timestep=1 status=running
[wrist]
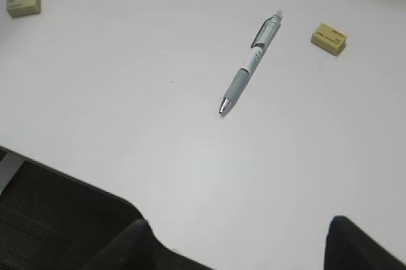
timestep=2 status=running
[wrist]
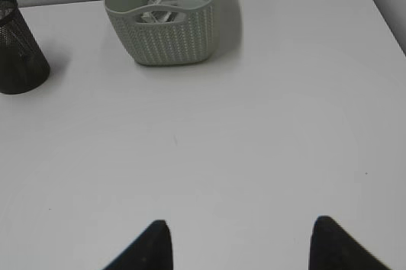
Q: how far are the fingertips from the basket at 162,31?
419 mm in a straight line.

